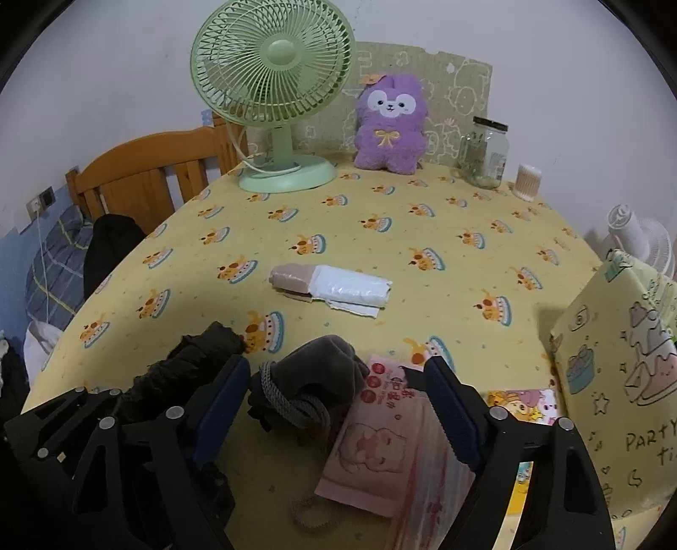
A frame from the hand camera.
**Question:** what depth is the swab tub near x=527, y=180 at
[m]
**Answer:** 0.385 m

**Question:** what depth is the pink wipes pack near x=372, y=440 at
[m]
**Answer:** 0.114 m

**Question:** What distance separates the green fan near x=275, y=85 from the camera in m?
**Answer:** 0.236 m

